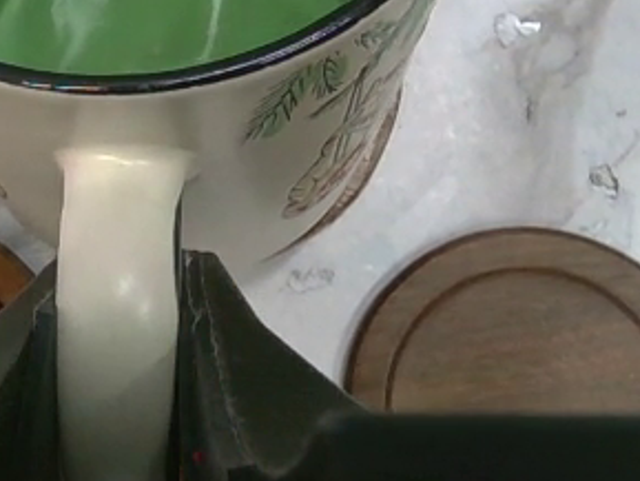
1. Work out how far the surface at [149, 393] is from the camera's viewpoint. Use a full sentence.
The estimated depth of the surface at [149, 393] from the camera is 4.2 inches.
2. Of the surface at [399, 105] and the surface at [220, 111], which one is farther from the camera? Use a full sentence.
Comparing the surface at [399, 105] and the surface at [220, 111], the more distant object is the surface at [399, 105].
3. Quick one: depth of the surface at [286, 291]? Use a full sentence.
From the lens, the surface at [286, 291] is about 9.2 inches away.
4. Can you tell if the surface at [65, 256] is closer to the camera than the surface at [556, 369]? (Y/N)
Y.
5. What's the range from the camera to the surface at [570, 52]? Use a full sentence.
The image puts the surface at [570, 52] at a depth of 9.3 inches.
